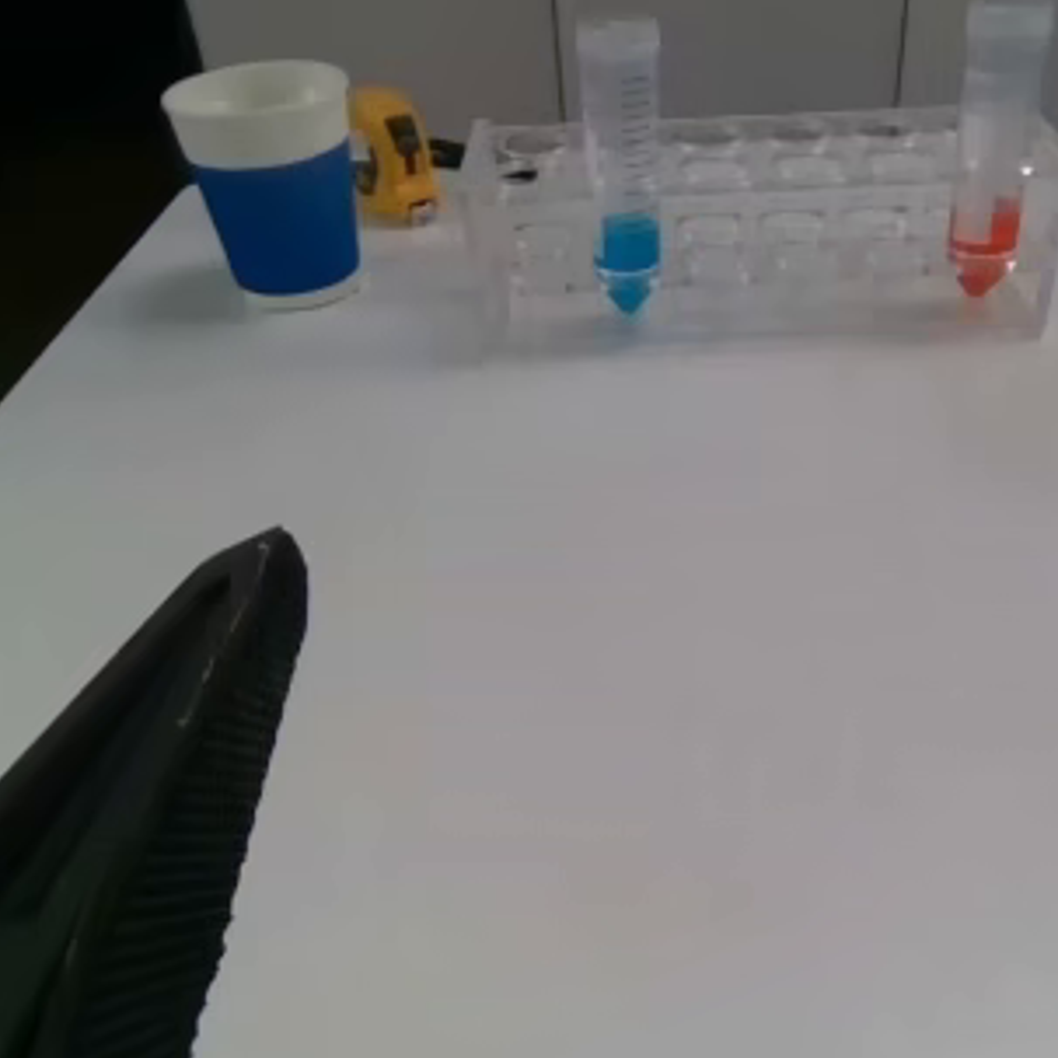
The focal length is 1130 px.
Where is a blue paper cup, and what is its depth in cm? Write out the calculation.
Location: (256, 113)
Edge pixels: (254, 65), (270, 306)
Span in pixels = sqrt((270 - 254)^2 + (306 - 65)^2) = 242 px
True span: about 10.5 cm
Depth = focal length * true span / span in pixels = 1130 * 10.5 / 242 = 49.0 cm
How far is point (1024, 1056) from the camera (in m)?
0.235
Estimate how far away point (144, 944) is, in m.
0.078
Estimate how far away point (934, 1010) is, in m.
0.243
